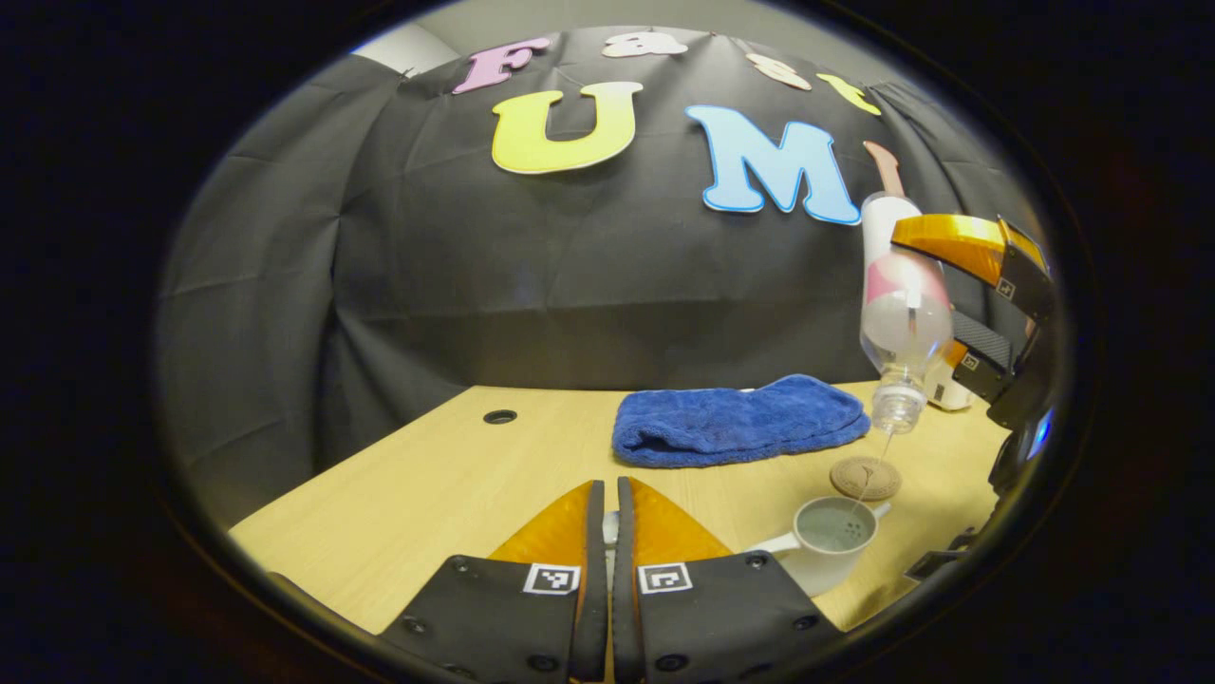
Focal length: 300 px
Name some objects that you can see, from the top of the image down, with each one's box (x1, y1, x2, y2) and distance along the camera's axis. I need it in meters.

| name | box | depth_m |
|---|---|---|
| blue letter M | [685, 105, 860, 224] | 0.466 |
| blue towel | [612, 375, 869, 467] | 0.369 |

